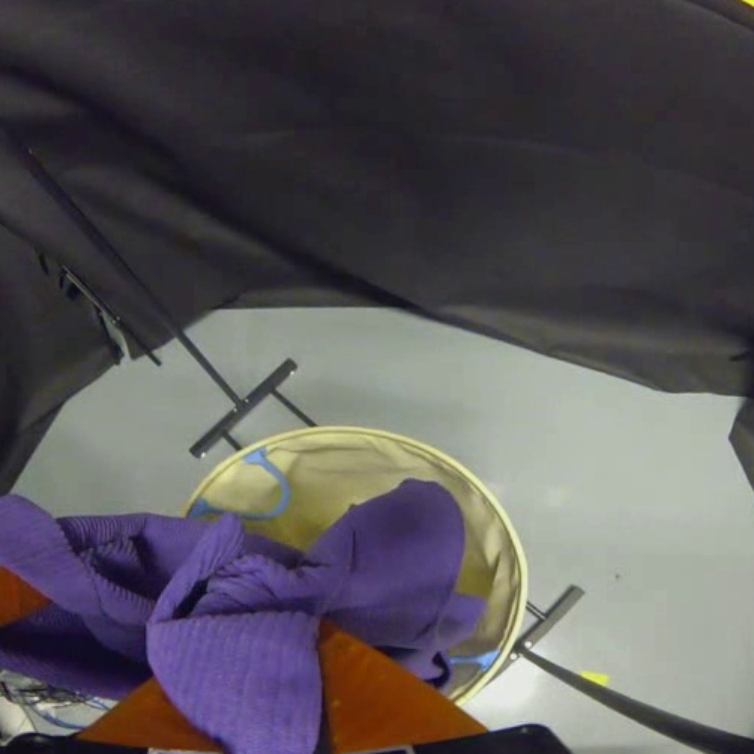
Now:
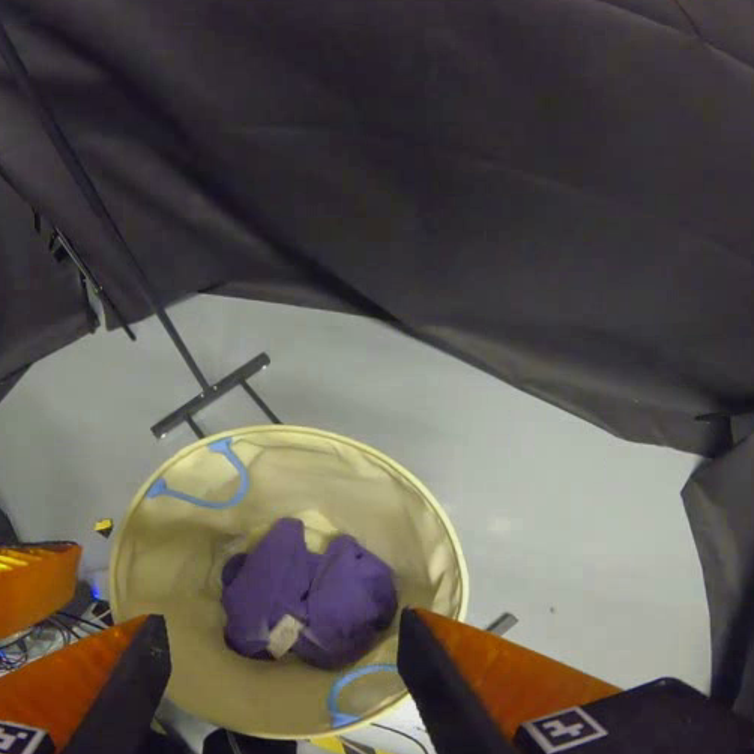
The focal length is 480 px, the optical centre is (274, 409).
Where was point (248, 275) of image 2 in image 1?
[261, 284]
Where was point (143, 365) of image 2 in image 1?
[172, 389]
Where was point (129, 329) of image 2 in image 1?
[153, 355]
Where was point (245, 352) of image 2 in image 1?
[271, 360]
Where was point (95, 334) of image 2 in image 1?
[120, 365]
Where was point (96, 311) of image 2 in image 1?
[118, 342]
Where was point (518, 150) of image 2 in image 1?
[496, 117]
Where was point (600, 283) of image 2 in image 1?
[606, 237]
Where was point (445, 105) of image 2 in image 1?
[414, 84]
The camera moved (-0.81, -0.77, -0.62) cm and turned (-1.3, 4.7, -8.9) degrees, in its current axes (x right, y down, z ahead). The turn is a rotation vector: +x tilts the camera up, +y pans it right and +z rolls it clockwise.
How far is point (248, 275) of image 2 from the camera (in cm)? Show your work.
Same point in image 1: (261, 284)
Lens distortion: too large to triangulate
Depth by eye: about 109.3 cm
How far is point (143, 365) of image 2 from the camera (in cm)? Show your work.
Same point in image 1: (172, 389)
Lens distortion: small
Without the rotation = (172, 389) rotated by (1.3, -4.7, 8.9) degrees = (135, 359)
Disparity in x = 135 - 143 = -8 px, too small to triangulate
Depth by eye: about 121.1 cm
